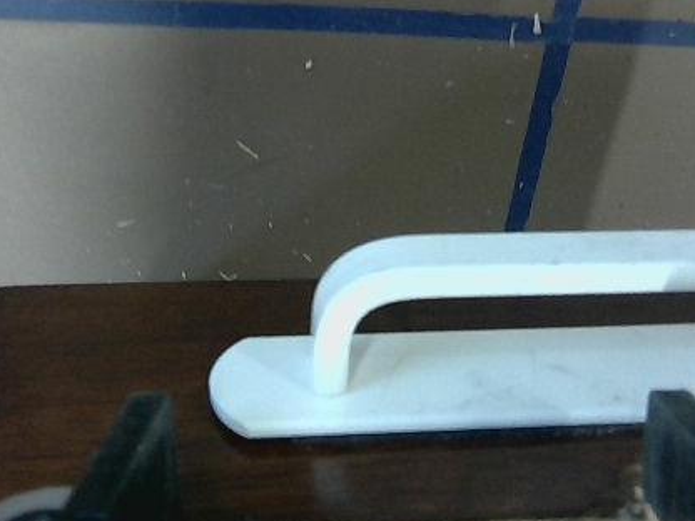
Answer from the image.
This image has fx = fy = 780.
**Question:** how far away is the spot at (670, 271) from the camera in this shot
[metres] Roughly is fine. Return JSON.
**Answer:** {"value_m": 0.16}

**Question:** Out of the spot at (634, 279) and the spot at (276, 192), which one is the farther away? Return JSON.
**Answer:** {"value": "spot at (276, 192)"}

**Question:** Estimate the camera's range to the spot at (283, 266). [metres] Roughly is fine. Return JSON.
**Answer:** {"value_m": 0.34}

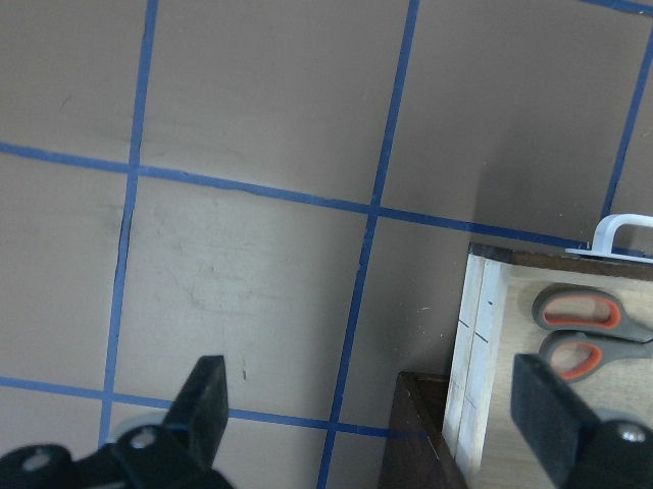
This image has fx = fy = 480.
**Question:** how far away is the spot at (564, 76) from the camera in this shot
[metres] Roughly is fine. Return JSON.
**Answer:** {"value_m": 0.47}

**Question:** Estimate the camera's range to the spot at (72, 206). [metres] Roughly is fine. Return JSON.
**Answer:** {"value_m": 0.46}

